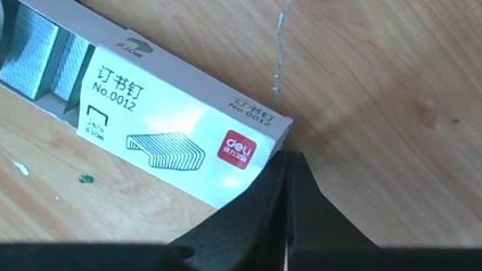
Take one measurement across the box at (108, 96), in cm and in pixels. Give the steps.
Physical span ≈ 3.3 cm
Opposite edges: (85, 139), (142, 37)
Span in pixels = sqrt((142 - 85)^2 + (139 - 37)^2) = 117 px
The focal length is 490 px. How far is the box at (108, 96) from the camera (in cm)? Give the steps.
Depth = focal length * physical span / span in pixels = 490 * 3.3 / 117 = 13.8 cm
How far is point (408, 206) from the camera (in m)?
0.15
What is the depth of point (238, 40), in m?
0.14
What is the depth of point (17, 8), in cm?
13.2
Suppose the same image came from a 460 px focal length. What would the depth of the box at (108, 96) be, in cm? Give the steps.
Depth = focal length * physical span / span in pixels = 460 * 3.3 / 117 = 13.0 cm
